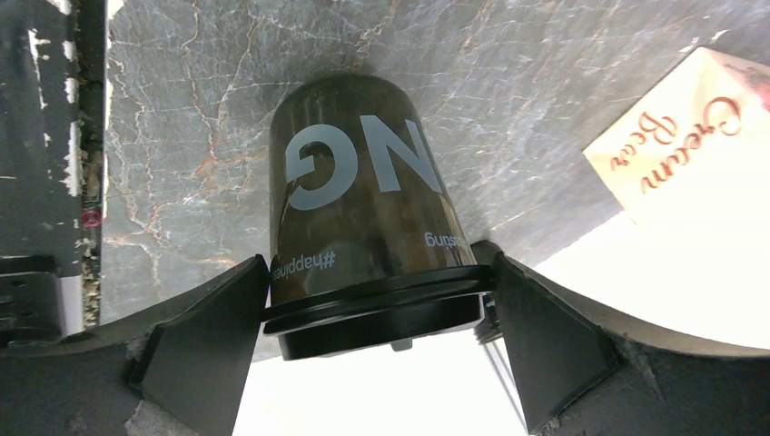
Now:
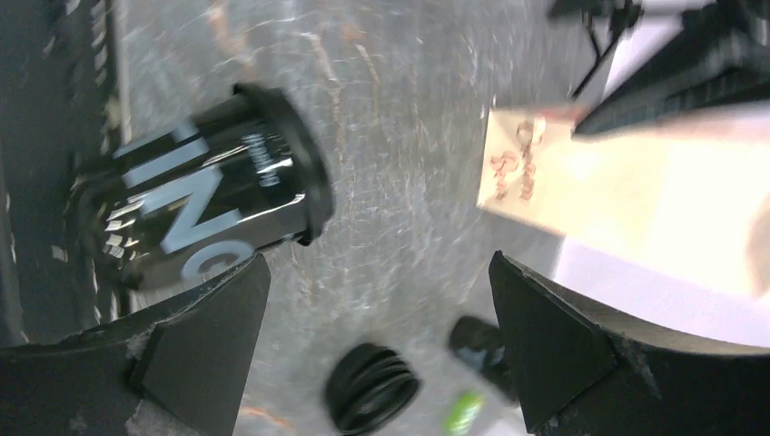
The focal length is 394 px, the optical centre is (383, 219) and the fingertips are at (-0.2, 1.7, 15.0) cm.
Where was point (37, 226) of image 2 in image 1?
out of view
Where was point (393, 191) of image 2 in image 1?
[504, 107]
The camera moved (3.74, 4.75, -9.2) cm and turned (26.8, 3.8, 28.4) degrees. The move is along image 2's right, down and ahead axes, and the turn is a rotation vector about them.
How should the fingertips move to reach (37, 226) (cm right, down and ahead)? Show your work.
Match in image 1: out of view, so can't triangulate
Depth by eye: about 18.4 cm
Right of the camera = (x - centre x) * depth / focal length = (37 - 383) * 18.4 / 394 = -16.2 cm
Down from the camera = (y - centre y) * depth / focal length = (226 - 219) * 18.4 / 394 = 0.3 cm
From the fingertips = (right, down, depth) - fingertips = (-16.2, 0.3, 18.4) - (-0.2, 1.7, 15.0) = (-16.0, -1.4, 3.4) cm
If I closed now, would that point be between the fingertips? no
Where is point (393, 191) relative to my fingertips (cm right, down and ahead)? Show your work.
Match in image 1: (504, 107)
Lens distortion: small
Without the rotation = (504, 107) rotated by (-26.8, -3.8, -28.4) degrees = (452, 253)
Shift in y = 253 - 191 = 62 px
Pixels from centre = 253 - 219 = 34 px
Depth = (focal length * move down - pixels from centre * move ahead) / shift = (394 * 4.75 - 34 * (-9.2)) / 62 = (1871.5 - (-312.8)) / 62 = 2184.3 / 62 = 35.2 cm
Right of the camera = (x - centre x) * depth / focal length = (393 - 383) * 35.2 / 394 = 0.9 cm
Down from the camera = (y - centre y) * depth / focal length = (191 - 219) * 35.2 / 394 = -2.5 cm
From the fingertips = (right, down, depth) - fingertips = (0.9, -2.5, 35.2) - (-0.2, 1.7, 15.0) = (1.1, -4.2, 20.2) cm
If I closed now, would that point be between the fingertips? no
